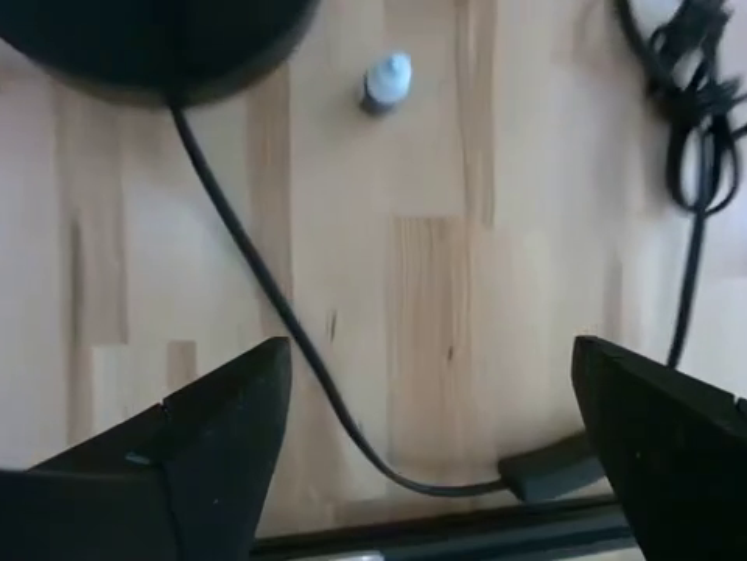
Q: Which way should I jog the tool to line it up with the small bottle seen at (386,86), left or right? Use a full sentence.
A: The small bottle seen at (386,86) is positioned to the gripper's left.
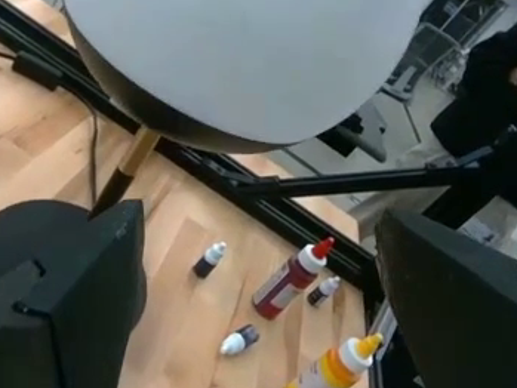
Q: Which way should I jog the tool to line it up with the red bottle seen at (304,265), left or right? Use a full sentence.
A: The red bottle seen at (304,265) is positioned to the gripper's right.
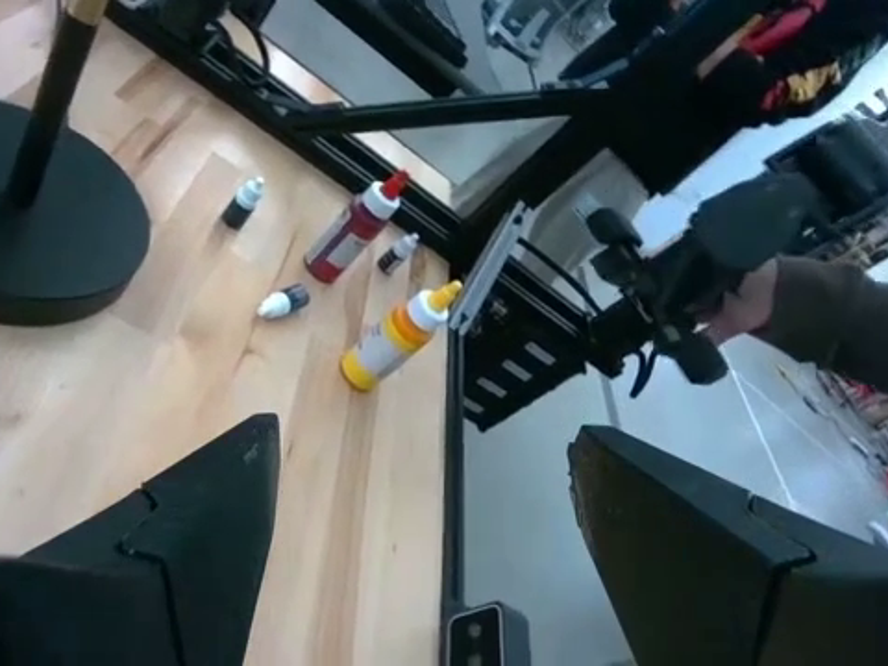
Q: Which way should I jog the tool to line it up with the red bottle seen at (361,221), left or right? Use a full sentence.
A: The red bottle seen at (361,221) is positioned to the gripper's left.
